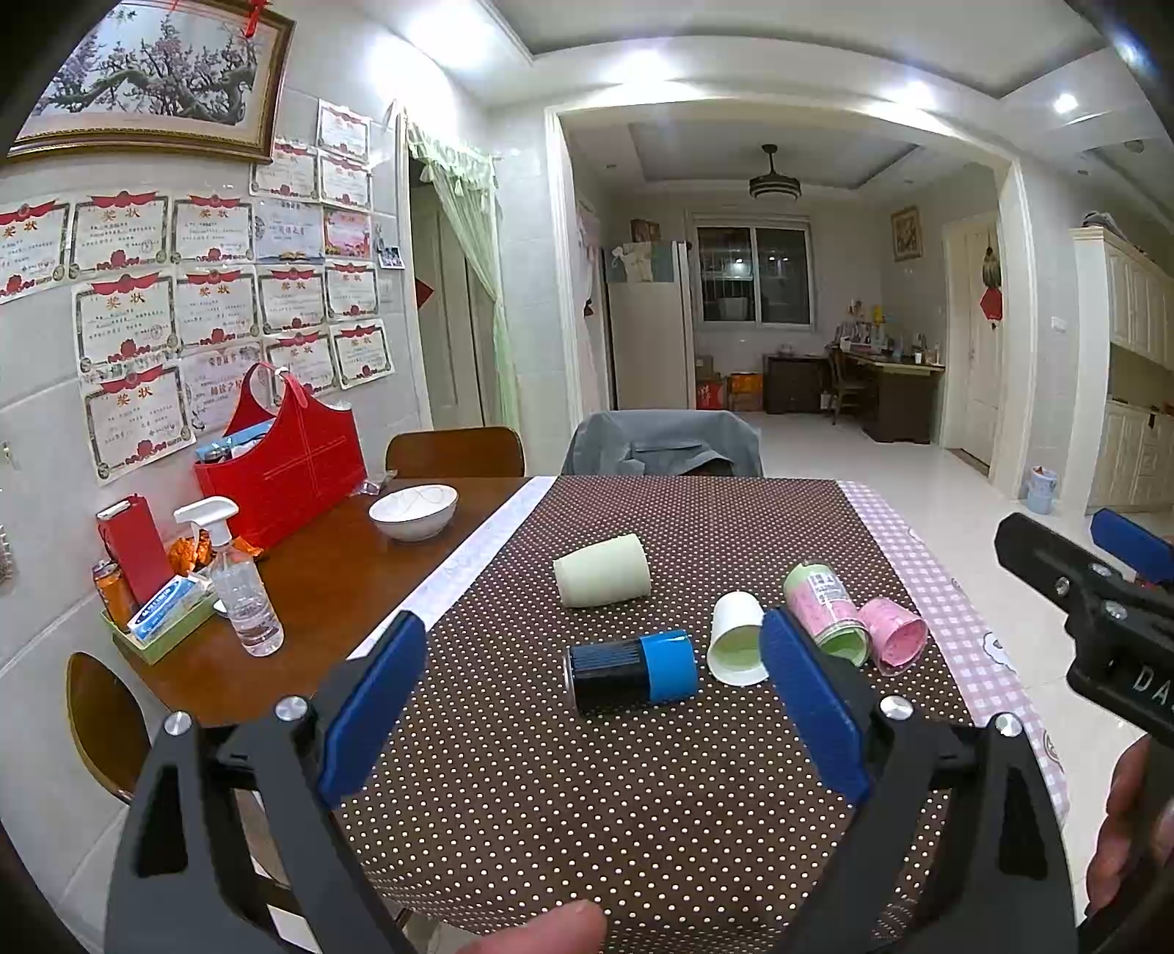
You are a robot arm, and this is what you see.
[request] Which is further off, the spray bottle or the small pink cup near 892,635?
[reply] The spray bottle
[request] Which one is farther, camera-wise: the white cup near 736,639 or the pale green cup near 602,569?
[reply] The pale green cup
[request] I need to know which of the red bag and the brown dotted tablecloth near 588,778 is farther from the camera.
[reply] The red bag
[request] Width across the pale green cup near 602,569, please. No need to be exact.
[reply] 8 centimetres
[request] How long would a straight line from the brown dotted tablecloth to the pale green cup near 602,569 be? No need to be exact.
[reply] 26 centimetres
